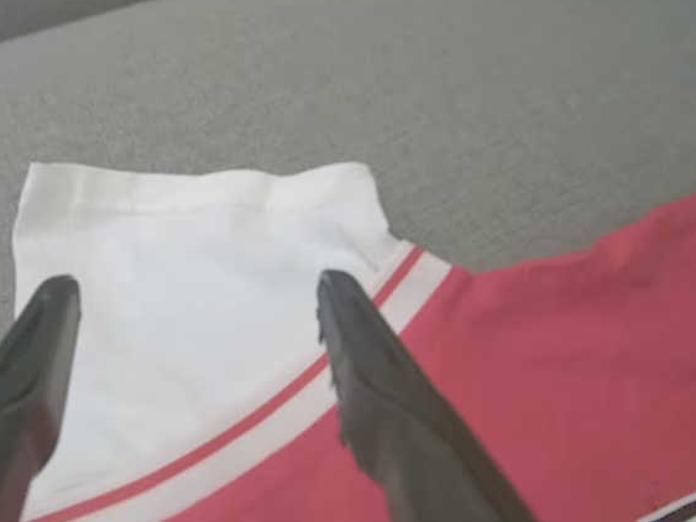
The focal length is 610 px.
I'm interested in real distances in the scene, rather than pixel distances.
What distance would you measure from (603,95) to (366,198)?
147 mm

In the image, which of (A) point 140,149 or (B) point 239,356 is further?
(A) point 140,149

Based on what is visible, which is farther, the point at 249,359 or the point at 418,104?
the point at 418,104

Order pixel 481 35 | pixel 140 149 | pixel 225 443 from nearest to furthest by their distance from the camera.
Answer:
pixel 225 443, pixel 140 149, pixel 481 35

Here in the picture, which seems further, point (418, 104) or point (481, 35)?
point (481, 35)

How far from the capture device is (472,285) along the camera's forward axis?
22.2 cm

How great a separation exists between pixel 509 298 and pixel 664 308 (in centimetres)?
6.0

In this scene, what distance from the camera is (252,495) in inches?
6.96

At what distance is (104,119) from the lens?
238 millimetres

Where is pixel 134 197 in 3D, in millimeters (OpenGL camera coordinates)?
(-78, 24, -213)

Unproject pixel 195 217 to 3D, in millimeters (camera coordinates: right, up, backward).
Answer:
(-54, 16, -214)

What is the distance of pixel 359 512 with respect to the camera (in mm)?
183

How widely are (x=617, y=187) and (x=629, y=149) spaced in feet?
0.083

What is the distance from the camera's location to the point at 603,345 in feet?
0.767

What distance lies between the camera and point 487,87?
0.965 feet

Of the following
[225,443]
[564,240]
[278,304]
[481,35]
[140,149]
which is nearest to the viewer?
[225,443]

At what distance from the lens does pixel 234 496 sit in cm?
17.5

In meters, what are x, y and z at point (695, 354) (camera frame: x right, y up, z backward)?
(0.118, -0.032, -0.243)

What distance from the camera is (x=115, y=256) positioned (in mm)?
201

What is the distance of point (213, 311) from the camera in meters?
0.200

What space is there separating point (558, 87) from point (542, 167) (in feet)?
0.177

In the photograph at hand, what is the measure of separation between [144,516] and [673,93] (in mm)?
301

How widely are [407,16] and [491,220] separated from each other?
0.129 m
